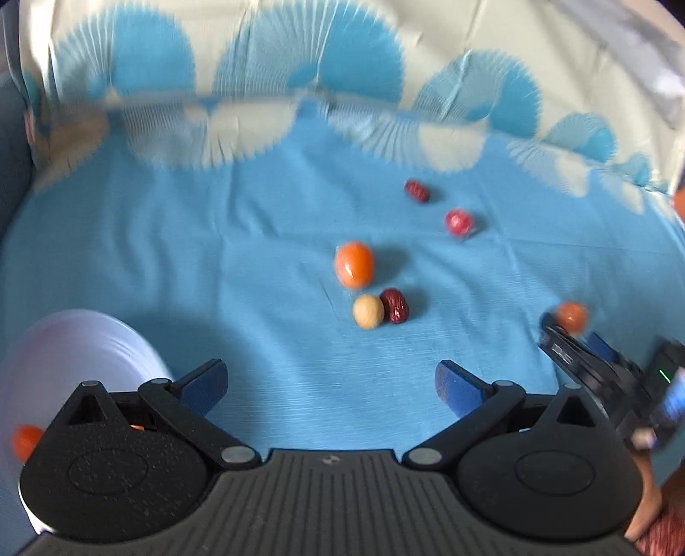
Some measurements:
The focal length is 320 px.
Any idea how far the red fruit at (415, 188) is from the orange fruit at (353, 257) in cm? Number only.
13.6
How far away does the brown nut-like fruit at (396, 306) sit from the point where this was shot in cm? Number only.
26.0
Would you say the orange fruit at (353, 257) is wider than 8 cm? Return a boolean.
False
